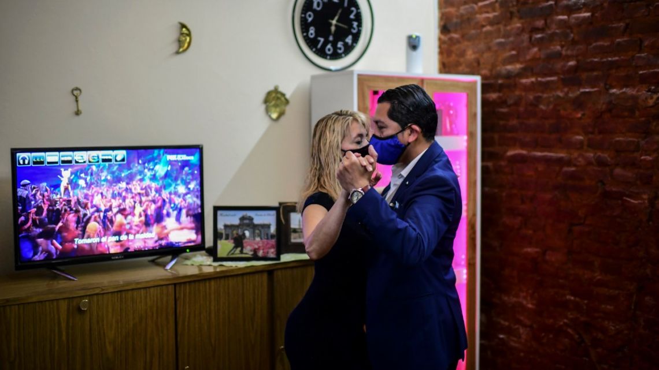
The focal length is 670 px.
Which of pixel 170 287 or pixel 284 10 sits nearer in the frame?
pixel 170 287

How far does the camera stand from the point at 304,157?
3.98 meters

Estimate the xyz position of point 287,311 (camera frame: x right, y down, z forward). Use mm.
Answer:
(-213, 644, 3387)

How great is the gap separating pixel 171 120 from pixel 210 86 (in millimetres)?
292

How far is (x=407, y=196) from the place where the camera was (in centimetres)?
201

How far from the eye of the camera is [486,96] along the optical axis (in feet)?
13.6

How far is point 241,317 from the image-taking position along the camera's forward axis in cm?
325

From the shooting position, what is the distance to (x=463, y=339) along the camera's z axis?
6.86ft

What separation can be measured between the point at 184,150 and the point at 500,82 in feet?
6.45

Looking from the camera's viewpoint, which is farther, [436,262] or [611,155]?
[611,155]

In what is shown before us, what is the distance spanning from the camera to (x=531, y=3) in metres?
3.83

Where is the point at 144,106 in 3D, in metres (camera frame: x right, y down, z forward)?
(-0.95, -0.40, 3.42)

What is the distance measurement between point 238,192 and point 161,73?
2.56 feet

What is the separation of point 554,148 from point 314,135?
183cm

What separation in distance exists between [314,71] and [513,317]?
6.27ft

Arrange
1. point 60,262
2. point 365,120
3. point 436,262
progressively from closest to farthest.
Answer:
point 436,262
point 365,120
point 60,262

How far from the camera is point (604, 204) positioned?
3.51 meters

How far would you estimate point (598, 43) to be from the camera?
350cm

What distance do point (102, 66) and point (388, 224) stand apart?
2101 millimetres

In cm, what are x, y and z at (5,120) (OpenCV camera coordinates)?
(-149, -30, 306)

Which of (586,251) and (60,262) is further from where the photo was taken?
(586,251)

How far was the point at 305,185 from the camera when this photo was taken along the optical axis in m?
2.46

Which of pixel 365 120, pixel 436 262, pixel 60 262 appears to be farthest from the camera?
pixel 60 262
